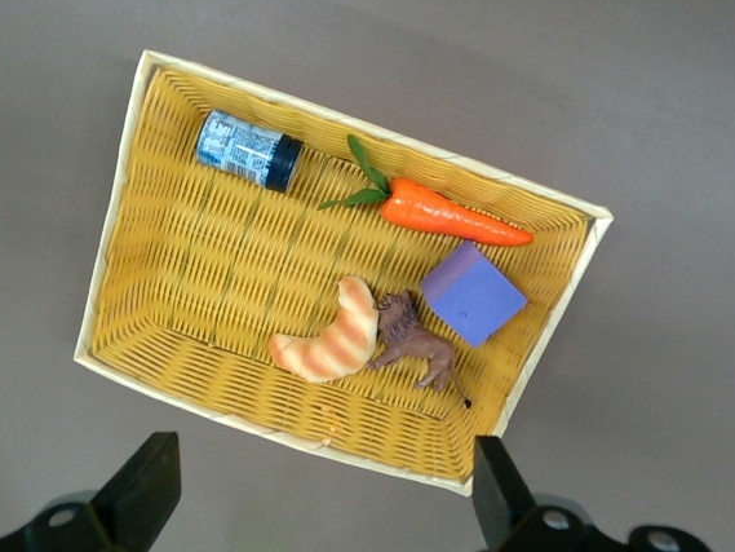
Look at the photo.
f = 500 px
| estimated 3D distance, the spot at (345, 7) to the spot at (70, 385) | 0.46m. |
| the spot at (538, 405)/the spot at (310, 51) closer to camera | The spot at (310, 51). |
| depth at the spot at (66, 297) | 0.49m. |
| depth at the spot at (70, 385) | 0.52m. |
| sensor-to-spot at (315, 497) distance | 0.56m. |
